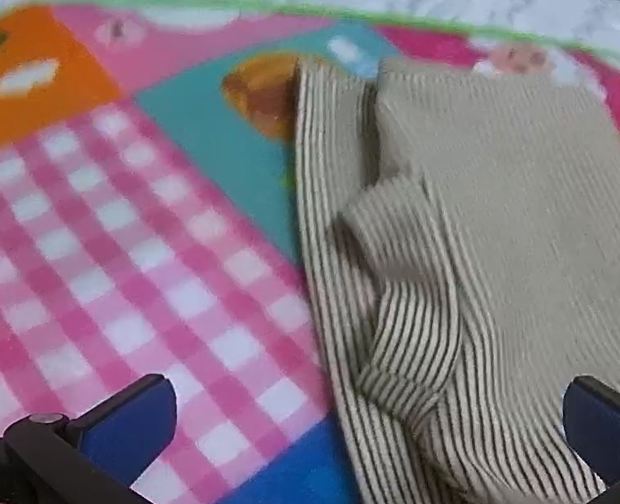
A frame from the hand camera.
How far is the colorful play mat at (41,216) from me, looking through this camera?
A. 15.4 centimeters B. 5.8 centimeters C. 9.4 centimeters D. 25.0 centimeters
D
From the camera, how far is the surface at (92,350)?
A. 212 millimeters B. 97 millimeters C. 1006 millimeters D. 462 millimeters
A
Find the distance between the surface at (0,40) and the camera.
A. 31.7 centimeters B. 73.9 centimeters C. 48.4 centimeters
A
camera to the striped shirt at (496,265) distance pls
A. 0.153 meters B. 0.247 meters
B
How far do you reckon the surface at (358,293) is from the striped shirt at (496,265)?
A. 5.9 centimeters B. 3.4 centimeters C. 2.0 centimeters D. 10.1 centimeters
A
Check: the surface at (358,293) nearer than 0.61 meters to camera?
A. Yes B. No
A
